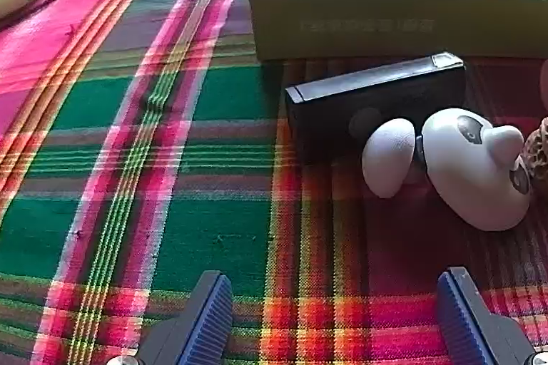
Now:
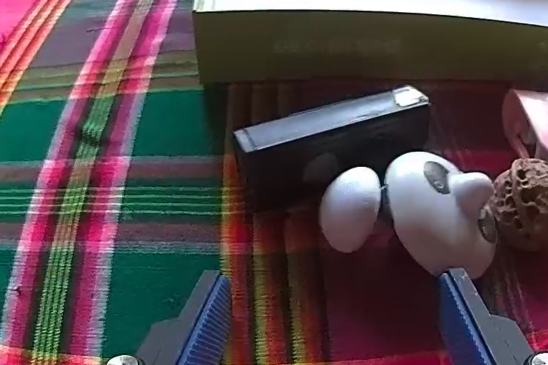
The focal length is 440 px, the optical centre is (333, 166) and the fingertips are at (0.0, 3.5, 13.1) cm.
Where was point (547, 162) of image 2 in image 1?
out of view
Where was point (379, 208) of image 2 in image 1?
[413, 155]
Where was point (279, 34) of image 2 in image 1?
[328, 13]
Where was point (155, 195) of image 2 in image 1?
[213, 152]
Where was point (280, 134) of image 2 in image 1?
[326, 89]
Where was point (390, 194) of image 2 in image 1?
[425, 143]
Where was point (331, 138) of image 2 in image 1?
[373, 94]
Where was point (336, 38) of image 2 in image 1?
[381, 17]
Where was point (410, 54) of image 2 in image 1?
[451, 32]
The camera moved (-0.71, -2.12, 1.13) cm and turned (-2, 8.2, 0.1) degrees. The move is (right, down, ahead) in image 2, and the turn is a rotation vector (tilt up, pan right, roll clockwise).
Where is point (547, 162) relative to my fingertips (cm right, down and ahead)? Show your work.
Match in image 1: out of view, so can't triangulate
Estimated depth ≈ 14.2 cm
Right of the camera ≈ 7.5 cm
Down from the camera ≈ -0.1 cm
From the fingertips = (right, down, depth) - fingertips = (7.5, -0.1, 14.2) - (0.0, 3.5, 13.1) = (7.5, -3.6, 1.1) cm
If I closed now, would that point be between the fingertips? no
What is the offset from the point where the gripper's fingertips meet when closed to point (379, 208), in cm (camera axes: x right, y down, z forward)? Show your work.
Match in image 1: (413, 155)
Lens distortion: small
Without the rotation = (413, 155) rotated by (2, -8.2, -0.1) degrees = (349, 140)
Disparity in y = 140 - 208 = -68 px
Pixels from centre = 140 - 166 = -26 px
Depth = (focal length · move down - pixels from centre · move ahead) / disparity = (440 · (-2.12) - (-26) · 1.13) / (-68) = (-932.8 - (-29.38)) / (-68) = -903.42 / (-68) = 13.3 cm
Right of the camera = (x - centre x) · depth / focal length = (379 - 333) · 13.3 / 440 = 1.4 cm
Down from the camera = (y - centre y) · depth / focal length = (208 - 166) · 13.3 / 440 = 1.3 cm
From the fingertips = (right, down, depth) - fingertips = (1.4, 1.3, 13.3) - (0.0, 3.5, 13.1) = (1.4, -2.2, 0.2) cm
If I closed now, would that point be between the fingertips? no
